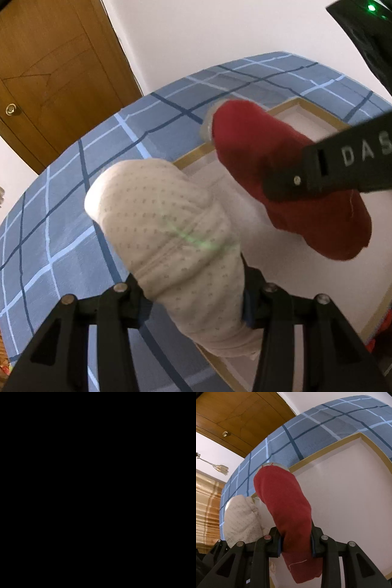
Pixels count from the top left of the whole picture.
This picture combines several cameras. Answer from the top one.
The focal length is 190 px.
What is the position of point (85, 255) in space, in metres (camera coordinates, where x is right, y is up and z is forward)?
(-0.138, -0.073, 0.191)

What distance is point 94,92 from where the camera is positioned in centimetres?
86.9

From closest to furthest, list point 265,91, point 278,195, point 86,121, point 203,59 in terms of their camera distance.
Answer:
1. point 278,195
2. point 265,91
3. point 203,59
4. point 86,121

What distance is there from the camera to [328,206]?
0.091 meters

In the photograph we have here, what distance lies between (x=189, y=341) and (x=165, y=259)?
113 mm

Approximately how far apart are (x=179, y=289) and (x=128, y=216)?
3.9 centimetres

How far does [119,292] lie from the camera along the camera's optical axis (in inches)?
2.80

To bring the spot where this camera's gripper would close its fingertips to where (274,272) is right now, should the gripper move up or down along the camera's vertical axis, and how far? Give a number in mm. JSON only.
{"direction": "down", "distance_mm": 26}

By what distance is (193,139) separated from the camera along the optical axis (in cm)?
26.0

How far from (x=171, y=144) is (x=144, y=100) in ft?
0.677

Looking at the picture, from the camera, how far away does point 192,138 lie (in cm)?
26.0

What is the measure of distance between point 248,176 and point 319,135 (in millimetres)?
182

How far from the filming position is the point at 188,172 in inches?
8.59

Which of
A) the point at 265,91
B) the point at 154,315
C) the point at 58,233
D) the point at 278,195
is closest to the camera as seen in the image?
the point at 278,195

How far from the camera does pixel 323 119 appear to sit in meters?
0.220

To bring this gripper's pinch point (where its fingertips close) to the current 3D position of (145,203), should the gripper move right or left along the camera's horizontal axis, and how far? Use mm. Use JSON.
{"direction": "left", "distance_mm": 22}

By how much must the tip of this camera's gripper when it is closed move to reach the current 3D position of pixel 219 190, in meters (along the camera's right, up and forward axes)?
(0.025, 0.048, 0.071)

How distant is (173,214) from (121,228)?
2.5 cm

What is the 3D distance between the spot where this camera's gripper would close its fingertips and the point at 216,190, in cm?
9.0

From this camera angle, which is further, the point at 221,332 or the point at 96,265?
the point at 96,265

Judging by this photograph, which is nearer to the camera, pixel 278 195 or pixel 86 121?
pixel 278 195

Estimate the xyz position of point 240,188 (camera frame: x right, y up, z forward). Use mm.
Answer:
(48, 8, 196)

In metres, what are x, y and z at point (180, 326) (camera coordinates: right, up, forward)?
(-0.008, -0.066, 0.077)

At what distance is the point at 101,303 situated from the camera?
6.1 cm

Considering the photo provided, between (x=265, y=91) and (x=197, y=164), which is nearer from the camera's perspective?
(x=197, y=164)

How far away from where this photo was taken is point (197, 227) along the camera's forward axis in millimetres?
82

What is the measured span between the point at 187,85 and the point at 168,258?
1.391 ft
